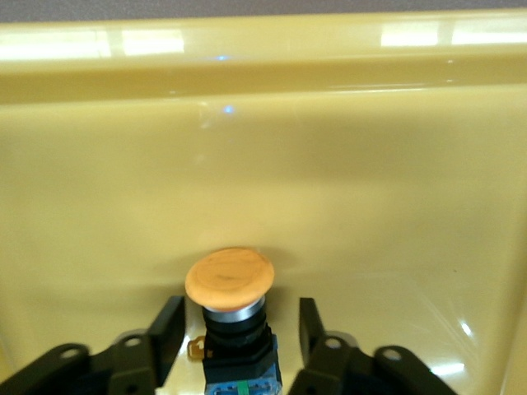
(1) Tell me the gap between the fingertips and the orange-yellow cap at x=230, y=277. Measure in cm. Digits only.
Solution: 3.5
